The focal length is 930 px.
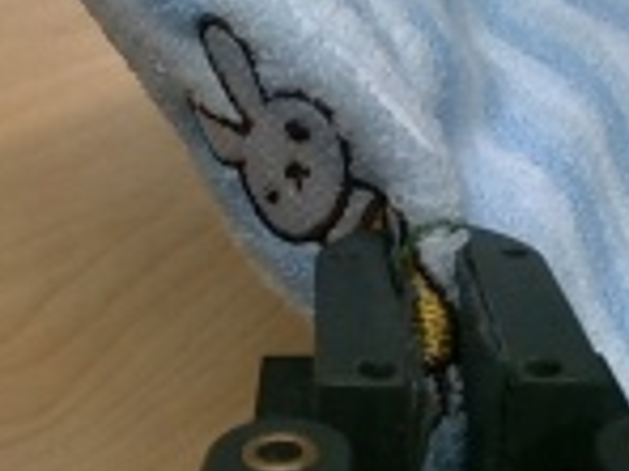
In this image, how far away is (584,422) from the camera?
0.078m

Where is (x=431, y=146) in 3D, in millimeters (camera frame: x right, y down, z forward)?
(14, -11, 110)

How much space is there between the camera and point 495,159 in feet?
0.453

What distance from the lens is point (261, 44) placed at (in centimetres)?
10.9

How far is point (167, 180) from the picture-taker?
283 mm

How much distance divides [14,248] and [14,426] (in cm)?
5.7

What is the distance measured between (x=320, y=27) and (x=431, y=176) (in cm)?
2.2

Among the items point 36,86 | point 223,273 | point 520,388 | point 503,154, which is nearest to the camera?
point 520,388

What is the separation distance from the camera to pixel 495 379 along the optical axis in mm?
82

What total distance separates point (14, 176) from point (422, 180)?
0.199 meters

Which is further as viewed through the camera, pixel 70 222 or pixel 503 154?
pixel 70 222

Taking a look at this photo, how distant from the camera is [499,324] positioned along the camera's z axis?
87 millimetres

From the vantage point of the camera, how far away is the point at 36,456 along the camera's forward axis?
222mm

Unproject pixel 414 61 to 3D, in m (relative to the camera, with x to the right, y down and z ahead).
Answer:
(0.013, -0.023, 0.123)

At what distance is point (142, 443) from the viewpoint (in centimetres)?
22.6

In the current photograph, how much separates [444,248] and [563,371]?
32 millimetres

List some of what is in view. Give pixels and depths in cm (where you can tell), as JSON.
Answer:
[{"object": "embroidered rabbit", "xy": [278, 150], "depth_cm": 11.9}, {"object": "towel", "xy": [533, 2]}]

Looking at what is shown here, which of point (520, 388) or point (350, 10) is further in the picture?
point (350, 10)
